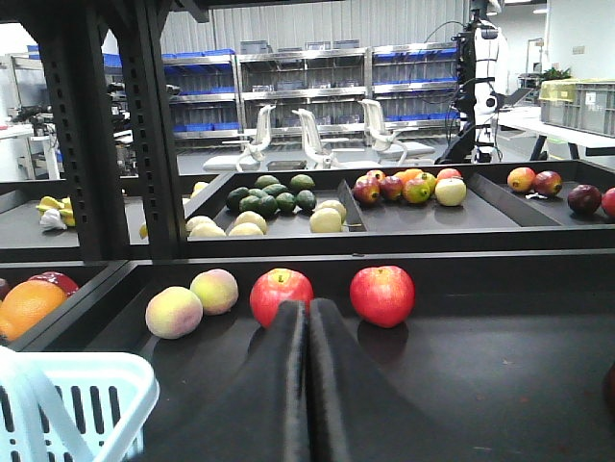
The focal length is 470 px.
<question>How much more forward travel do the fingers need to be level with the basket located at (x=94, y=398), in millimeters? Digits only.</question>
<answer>227</answer>
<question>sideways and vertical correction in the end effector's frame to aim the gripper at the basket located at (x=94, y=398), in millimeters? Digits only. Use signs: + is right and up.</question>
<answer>[-176, -221]</answer>
